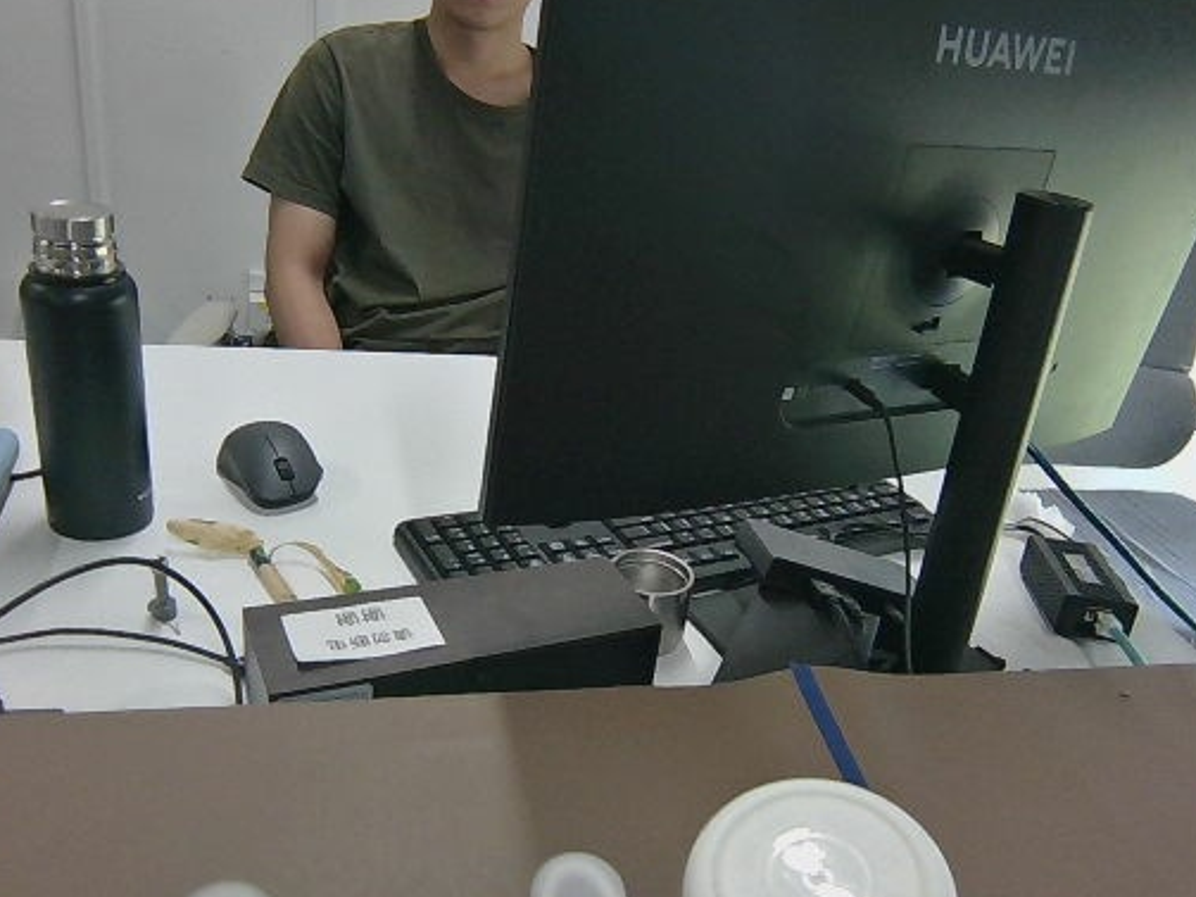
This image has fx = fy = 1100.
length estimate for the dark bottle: 231 mm.
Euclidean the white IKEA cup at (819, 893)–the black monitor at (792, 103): 414 mm.
